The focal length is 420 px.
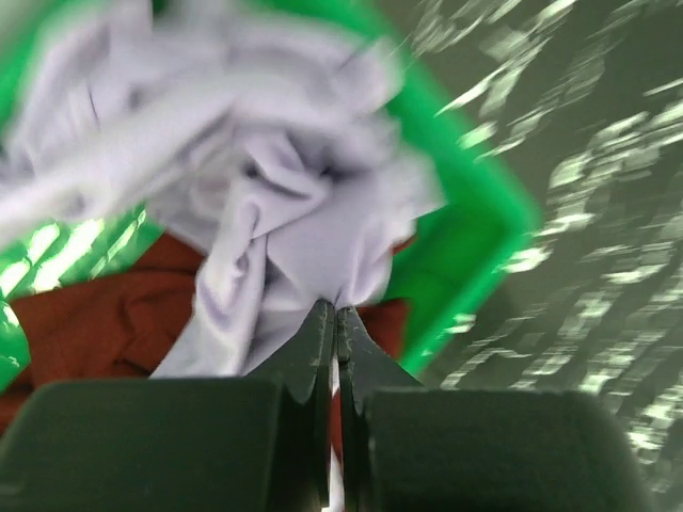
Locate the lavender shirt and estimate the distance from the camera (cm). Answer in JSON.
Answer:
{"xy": [311, 212], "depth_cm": 18.0}

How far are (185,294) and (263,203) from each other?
95 mm

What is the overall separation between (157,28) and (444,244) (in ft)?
0.688

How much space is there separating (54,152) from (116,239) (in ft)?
0.249

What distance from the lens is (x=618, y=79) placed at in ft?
1.045

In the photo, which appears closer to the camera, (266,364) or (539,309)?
(266,364)

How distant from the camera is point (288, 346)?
10.1cm

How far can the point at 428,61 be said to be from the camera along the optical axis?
0.905 feet

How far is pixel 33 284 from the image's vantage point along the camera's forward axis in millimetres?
238

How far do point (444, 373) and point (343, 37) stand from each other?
0.255 m

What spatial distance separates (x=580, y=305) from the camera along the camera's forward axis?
358 millimetres

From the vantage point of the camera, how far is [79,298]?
0.240 metres

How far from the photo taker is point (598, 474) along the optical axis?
30 millimetres

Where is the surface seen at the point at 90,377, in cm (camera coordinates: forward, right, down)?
(24.6, -15.1, 7.0)

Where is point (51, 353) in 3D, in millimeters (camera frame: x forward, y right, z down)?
(239, -169, 54)

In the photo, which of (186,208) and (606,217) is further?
(606,217)

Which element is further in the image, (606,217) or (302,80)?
(606,217)

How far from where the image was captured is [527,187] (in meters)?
0.318
